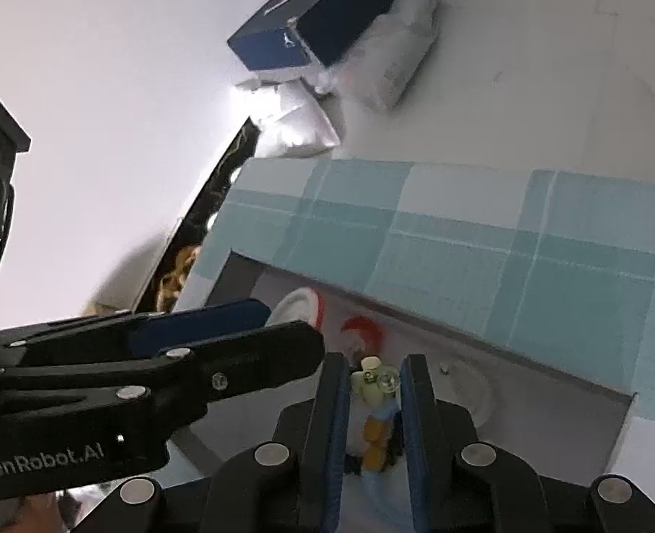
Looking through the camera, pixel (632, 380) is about 15 cm away.
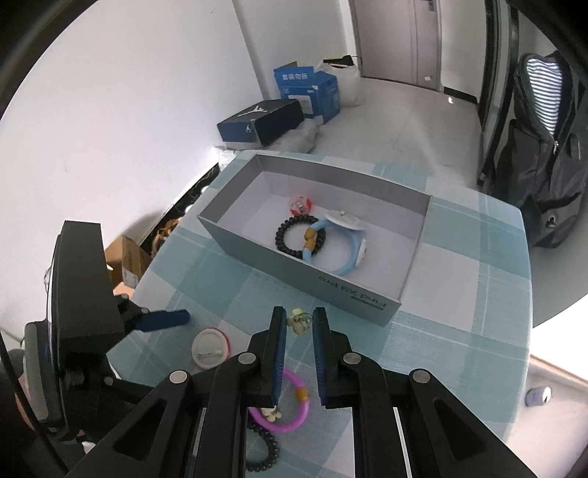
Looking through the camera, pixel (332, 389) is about 7 cm away.
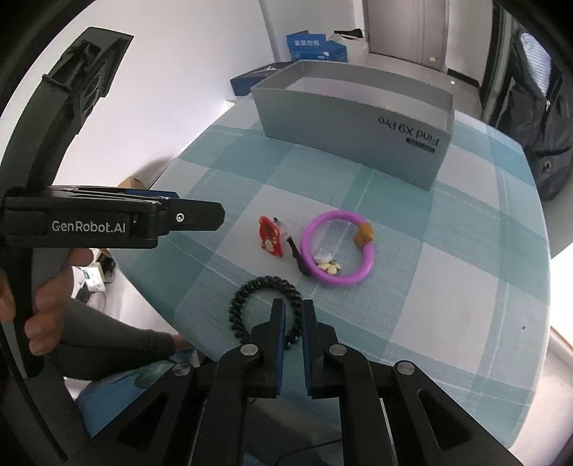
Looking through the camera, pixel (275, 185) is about 19 cm away.
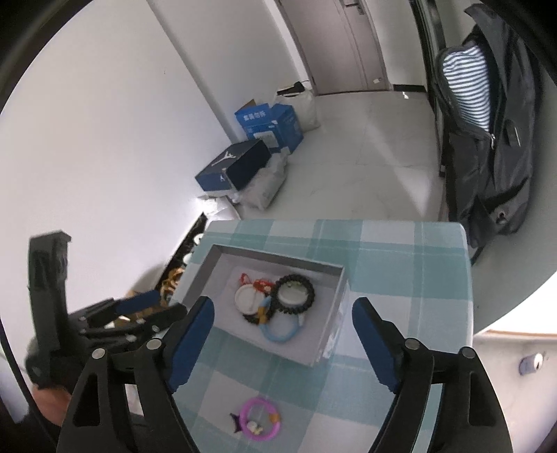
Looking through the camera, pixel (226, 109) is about 115 cm away.
